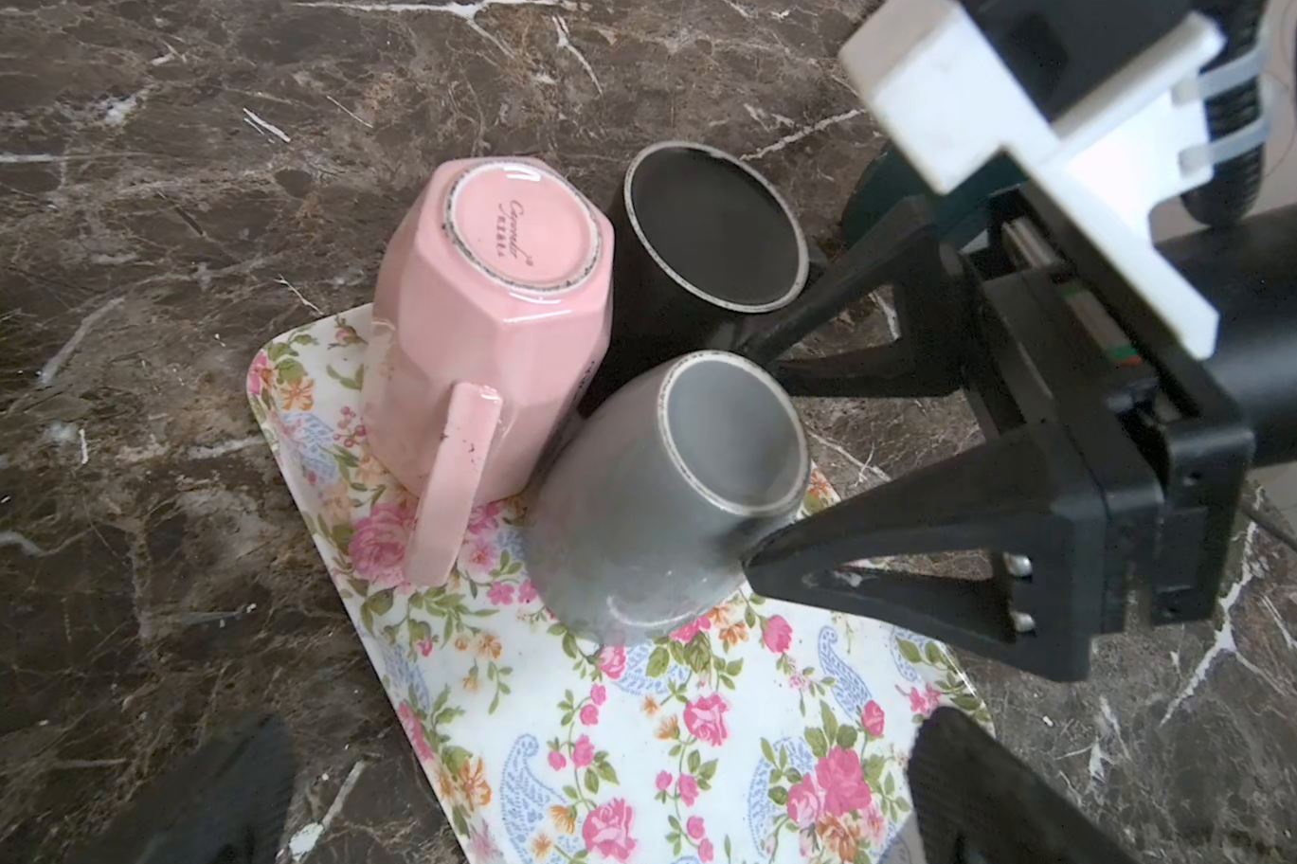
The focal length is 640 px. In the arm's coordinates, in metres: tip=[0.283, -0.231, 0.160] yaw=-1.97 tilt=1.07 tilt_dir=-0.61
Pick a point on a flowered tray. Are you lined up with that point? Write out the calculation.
Flowered tray: at (680, 801)
Where the gripper would land if lowered vertically: (440, 788)
Gap right in the picture ≈ 0.090 m
Gap up in the picture ≈ -0.002 m
Picture right, in the arm's axes = (cos(yaw), sin(yaw)) = (cos(-1.97), sin(-1.97)) = (-0.389, -0.921)
Picture up, in the arm's axes = (-sin(yaw), cos(yaw)) = (0.921, -0.389)
Move = gap right × picture right + gap up × picture up = 0.090 × (-0.389, -0.921) + (-0.002) × (0.921, -0.389) = (-0.037, -0.082) m
New position = tip + move = (0.283, -0.231) + (-0.037, -0.082) = (0.246, -0.313) m
Distance to move = √((-0.037)² + (-0.082)²) = 0.090 m
Lined up (within 0.02 m)? 0.090 ≥ 0.02, so no
